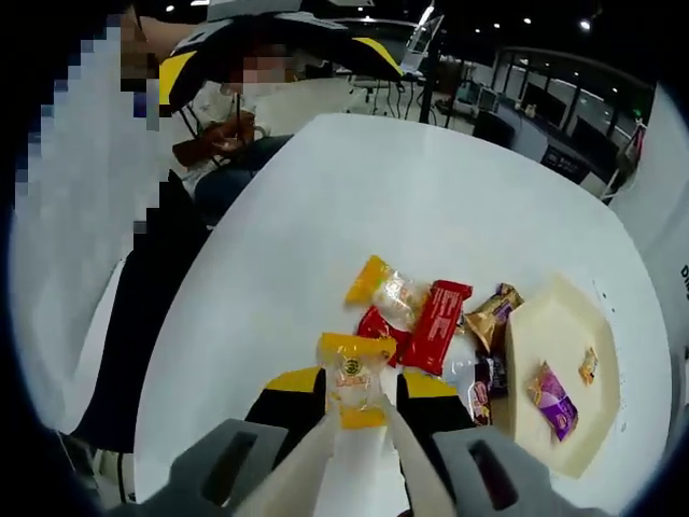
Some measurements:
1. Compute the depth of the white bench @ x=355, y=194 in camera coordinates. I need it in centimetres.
28.5 centimetres
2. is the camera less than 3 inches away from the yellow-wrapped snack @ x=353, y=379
No
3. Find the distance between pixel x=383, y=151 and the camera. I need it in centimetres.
37.1 centimetres
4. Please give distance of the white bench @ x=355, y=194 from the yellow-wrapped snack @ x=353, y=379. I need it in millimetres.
225 millimetres
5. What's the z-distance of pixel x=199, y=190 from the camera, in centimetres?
65.4 centimetres
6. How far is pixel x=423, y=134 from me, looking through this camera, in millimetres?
451 millimetres
